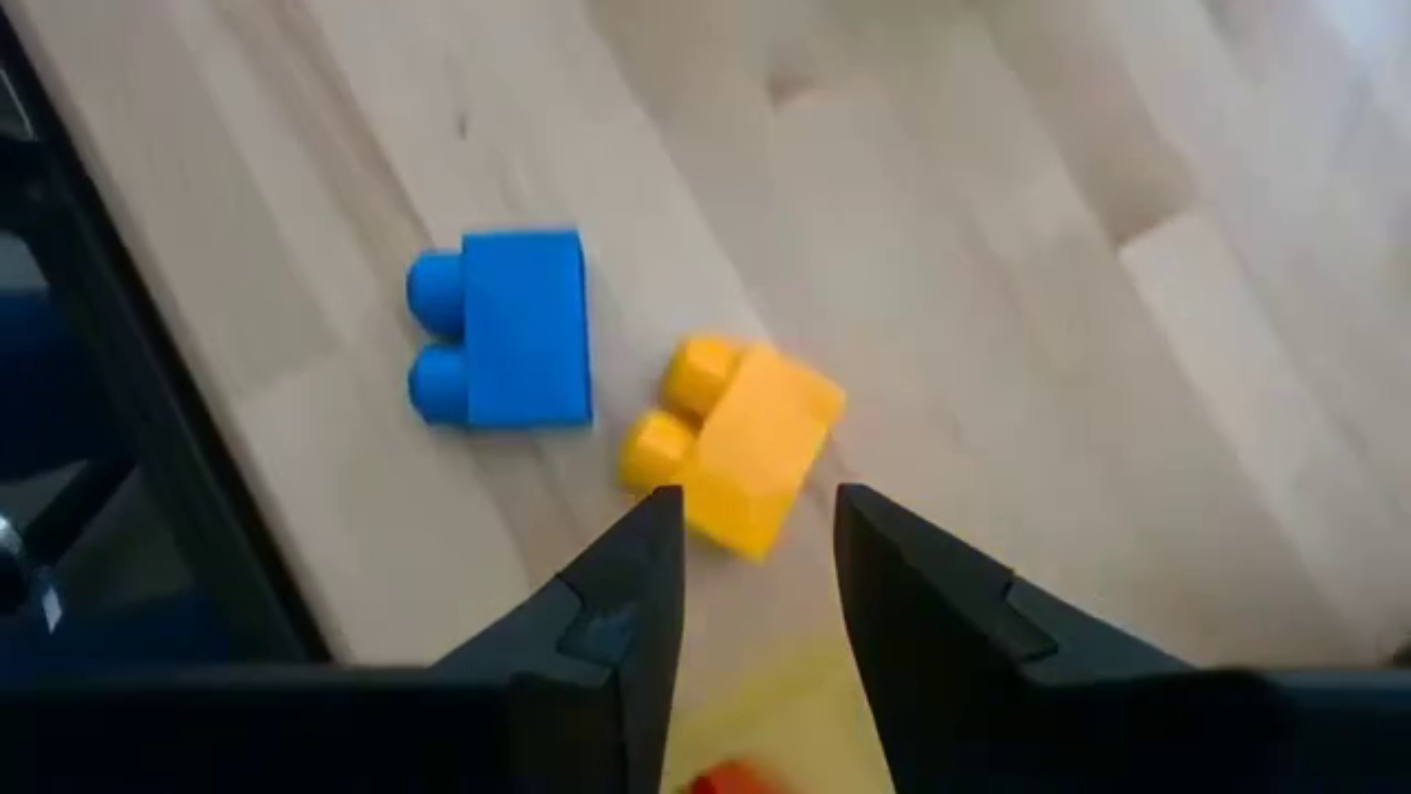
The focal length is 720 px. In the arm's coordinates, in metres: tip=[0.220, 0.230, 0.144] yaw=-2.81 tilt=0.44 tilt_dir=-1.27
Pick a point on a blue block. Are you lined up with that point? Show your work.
Blue block: pixel (497, 296)
Going straight down, the gripper lands at: (729, 485)
Offset right in the picture ≈ -0.076 m
Offset up in the picture ≈ 0.060 m
Picture right, in the arm's axes = (cos(yaw), sin(yaw)) = (cos(-2.81), sin(-2.81)) = (-0.946, -0.326)
Picture up, in the arm's axes = (-sin(yaw), cos(yaw)) = (0.326, -0.946)
Move = offset right × picture right + offset up × picture up = -0.076 × (-0.946, -0.326) + 0.060 × (0.326, -0.946) = (0.091, -0.032) m
Target = tip + move = (0.220, 0.230) + (0.091, -0.032) = (0.311, 0.198) m
Distance to move = √(0.091² + (-0.032)²) = 0.096 m
Lined up (within 0.02 m)? 0.096 ≥ 0.02, so no
